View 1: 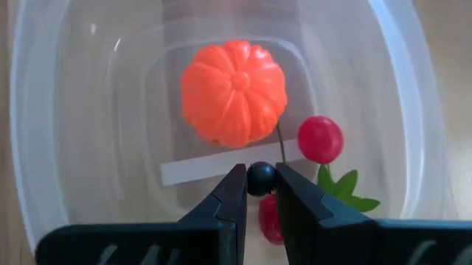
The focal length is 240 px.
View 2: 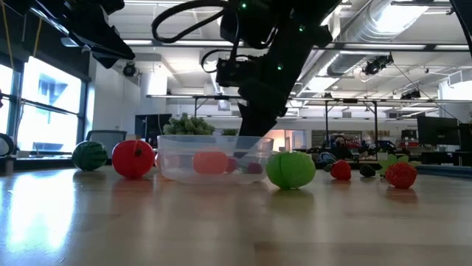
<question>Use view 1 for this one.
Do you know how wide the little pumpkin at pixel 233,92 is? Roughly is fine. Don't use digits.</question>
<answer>Five centimetres.</answer>
